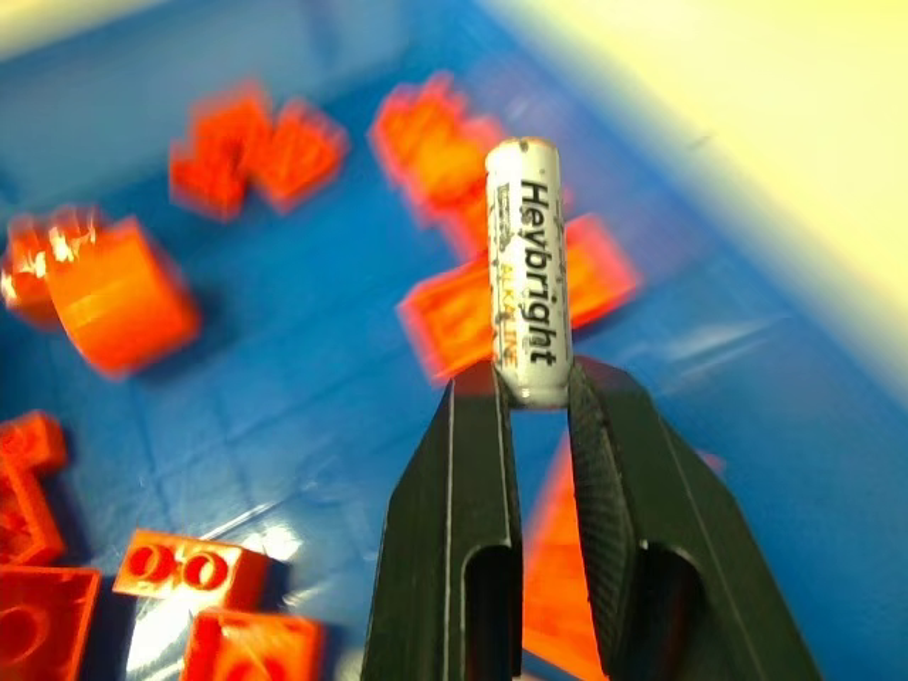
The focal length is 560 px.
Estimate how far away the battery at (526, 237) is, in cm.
10.4
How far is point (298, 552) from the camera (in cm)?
16.4
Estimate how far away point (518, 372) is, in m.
0.096
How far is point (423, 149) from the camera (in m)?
0.228
